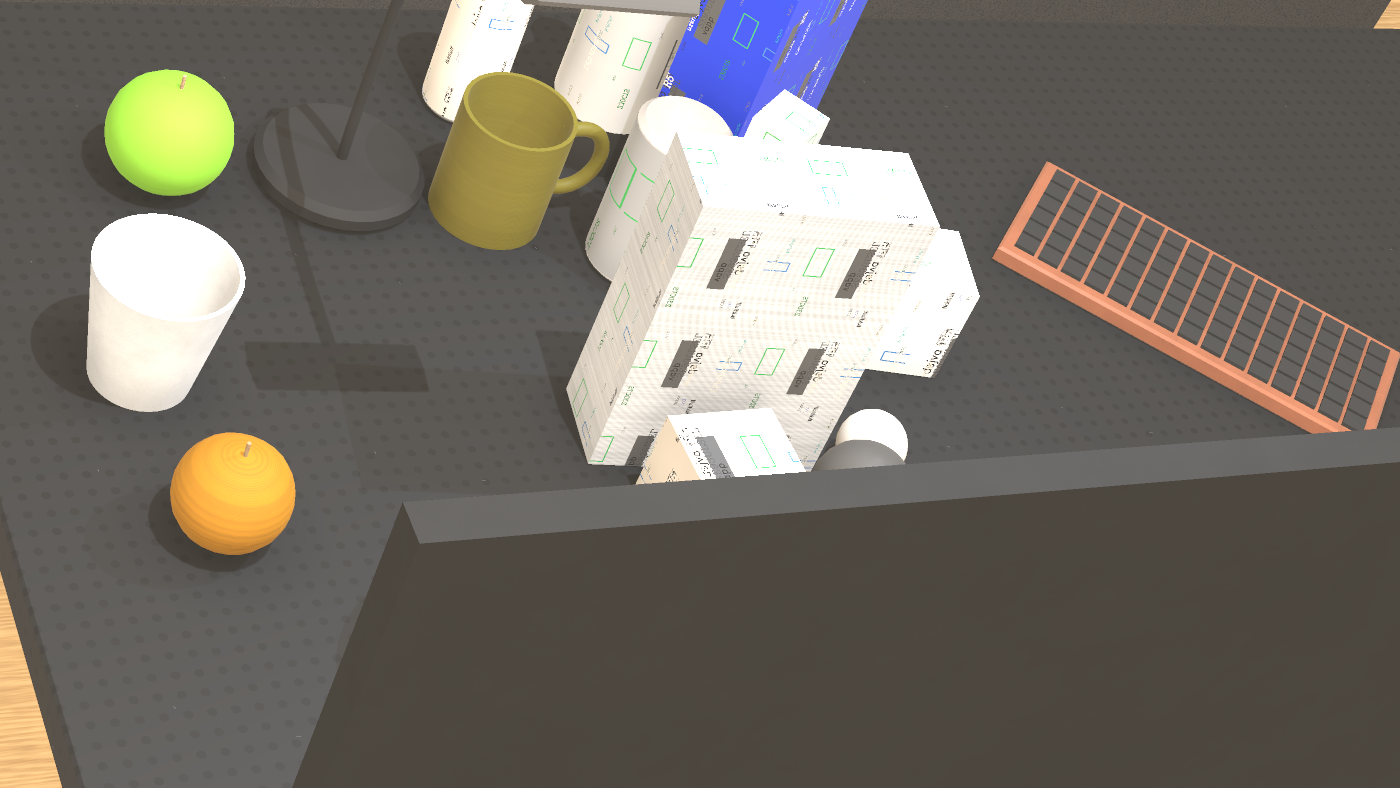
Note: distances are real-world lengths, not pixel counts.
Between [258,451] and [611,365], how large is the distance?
245 millimetres

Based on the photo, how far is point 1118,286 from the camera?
1991 millimetres

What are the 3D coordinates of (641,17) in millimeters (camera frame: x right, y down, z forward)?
(-39, -248, 1814)

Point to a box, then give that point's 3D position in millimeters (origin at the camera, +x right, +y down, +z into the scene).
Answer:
(750, 290), at (30, -61, 1622)

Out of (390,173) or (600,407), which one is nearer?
(600,407)

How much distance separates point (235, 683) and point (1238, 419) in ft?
2.619

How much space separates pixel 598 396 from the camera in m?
1.693

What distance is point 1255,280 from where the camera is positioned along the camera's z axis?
206.0cm

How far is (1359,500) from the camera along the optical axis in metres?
1.232

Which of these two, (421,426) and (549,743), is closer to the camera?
(549,743)

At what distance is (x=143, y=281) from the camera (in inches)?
63.92

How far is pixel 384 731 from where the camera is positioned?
1073mm

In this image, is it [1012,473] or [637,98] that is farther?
[637,98]

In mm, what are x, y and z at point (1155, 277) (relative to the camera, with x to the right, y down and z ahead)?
(334, -85, 2014)

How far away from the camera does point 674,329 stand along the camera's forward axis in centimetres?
163.1

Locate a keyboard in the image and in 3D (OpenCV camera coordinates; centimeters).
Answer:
(1197,306), at (36.3, -6.4, 200.6)

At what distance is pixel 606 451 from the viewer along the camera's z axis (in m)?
1.698

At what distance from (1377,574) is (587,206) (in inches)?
29.10

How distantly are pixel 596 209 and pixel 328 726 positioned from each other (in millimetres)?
847
